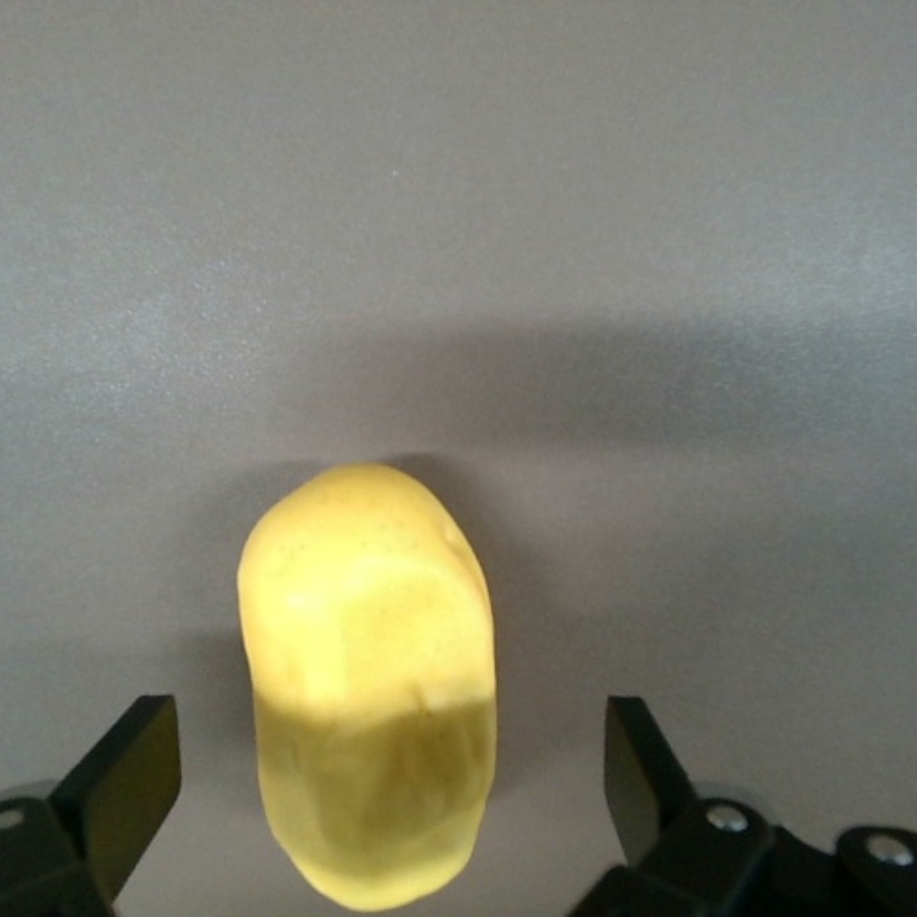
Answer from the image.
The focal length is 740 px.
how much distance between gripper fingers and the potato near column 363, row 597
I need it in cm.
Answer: 4.7 cm.
